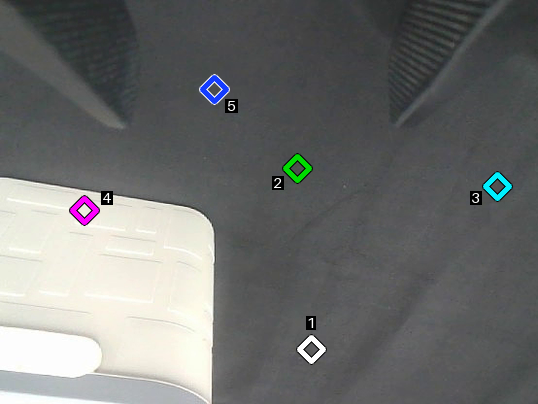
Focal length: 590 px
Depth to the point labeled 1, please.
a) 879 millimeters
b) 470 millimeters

b

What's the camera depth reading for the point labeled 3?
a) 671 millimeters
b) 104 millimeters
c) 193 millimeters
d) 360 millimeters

d

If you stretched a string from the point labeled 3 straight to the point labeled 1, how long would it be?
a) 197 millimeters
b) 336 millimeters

a

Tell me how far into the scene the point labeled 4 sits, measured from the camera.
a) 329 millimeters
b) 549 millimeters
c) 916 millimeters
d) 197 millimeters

a

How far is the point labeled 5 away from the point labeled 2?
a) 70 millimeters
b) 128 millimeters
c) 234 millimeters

a

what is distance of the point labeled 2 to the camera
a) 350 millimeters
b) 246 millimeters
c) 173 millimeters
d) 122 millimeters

a

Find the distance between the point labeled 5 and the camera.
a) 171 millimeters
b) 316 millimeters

b

